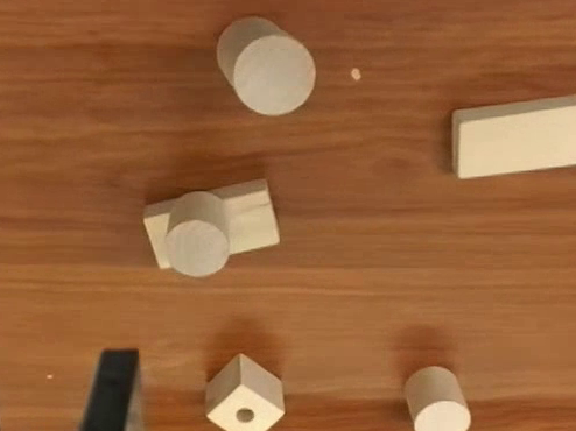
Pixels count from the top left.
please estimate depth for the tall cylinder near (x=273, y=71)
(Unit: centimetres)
Approximately 32.6 cm.
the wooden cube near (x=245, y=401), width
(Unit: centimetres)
Approximately 4.0 cm.
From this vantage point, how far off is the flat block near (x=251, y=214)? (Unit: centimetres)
Approximately 40.3 cm.
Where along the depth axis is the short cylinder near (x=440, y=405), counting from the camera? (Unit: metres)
Approximately 0.440 m.
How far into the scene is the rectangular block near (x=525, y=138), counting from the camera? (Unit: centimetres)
Approximately 38.4 cm.
